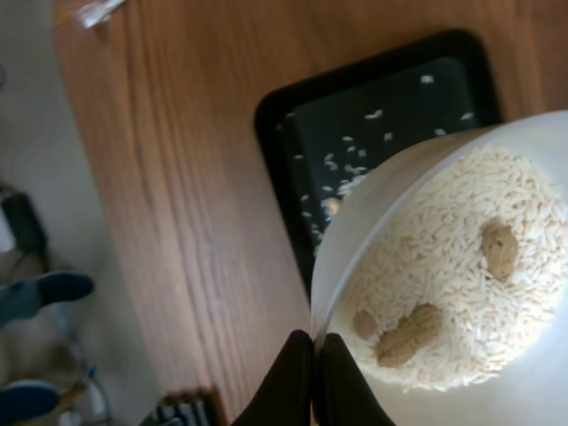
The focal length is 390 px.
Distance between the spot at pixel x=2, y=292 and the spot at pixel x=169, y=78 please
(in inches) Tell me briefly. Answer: ~43.9 inches
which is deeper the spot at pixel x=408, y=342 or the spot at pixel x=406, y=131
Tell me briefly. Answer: The spot at pixel x=406, y=131, I'd say.
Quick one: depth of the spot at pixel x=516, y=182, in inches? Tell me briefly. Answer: Around 4.3 inches.
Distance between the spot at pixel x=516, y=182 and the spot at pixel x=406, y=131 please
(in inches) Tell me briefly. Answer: roughly 9.0 inches
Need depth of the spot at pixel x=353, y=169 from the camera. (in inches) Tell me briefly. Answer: The camera is 13.4 inches from the spot at pixel x=353, y=169.
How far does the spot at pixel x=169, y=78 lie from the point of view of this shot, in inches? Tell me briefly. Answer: About 14.8 inches.
